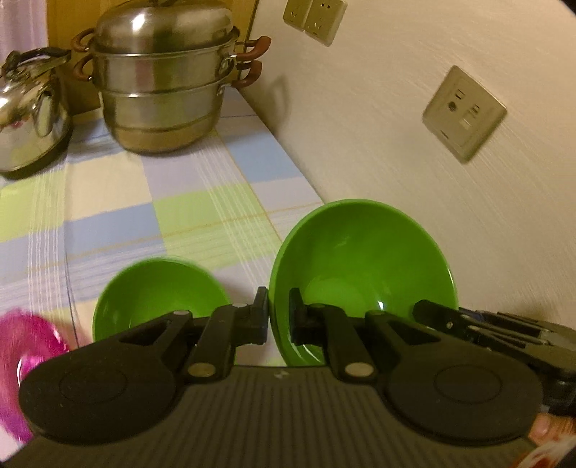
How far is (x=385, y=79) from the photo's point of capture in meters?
0.323

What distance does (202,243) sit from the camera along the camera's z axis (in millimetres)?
396

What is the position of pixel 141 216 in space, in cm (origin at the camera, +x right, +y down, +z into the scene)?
(-22.5, -1.8, 39.3)

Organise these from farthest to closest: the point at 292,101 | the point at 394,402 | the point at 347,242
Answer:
the point at 292,101, the point at 347,242, the point at 394,402

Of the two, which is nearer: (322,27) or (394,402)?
(394,402)

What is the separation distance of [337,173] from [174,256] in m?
0.311

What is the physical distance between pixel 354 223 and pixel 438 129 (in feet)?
0.641

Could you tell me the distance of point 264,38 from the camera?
0.380 metres

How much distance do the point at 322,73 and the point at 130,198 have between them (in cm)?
40.6

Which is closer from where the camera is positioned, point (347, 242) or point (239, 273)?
point (347, 242)

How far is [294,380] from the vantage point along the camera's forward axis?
0.057m

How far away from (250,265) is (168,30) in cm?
38.6

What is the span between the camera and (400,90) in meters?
0.308

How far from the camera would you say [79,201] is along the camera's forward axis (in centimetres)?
37.3

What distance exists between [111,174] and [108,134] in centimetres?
13.3

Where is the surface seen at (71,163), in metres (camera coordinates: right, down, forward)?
(-0.425, -0.129, 0.410)

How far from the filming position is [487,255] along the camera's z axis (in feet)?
0.856

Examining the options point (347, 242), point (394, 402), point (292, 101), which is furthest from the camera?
point (292, 101)

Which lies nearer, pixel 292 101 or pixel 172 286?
pixel 172 286

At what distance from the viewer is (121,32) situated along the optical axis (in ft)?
0.890

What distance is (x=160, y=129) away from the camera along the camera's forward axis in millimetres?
418

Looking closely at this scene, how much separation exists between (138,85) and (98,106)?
305 millimetres

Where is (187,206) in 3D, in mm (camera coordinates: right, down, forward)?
(-156, -35, 428)
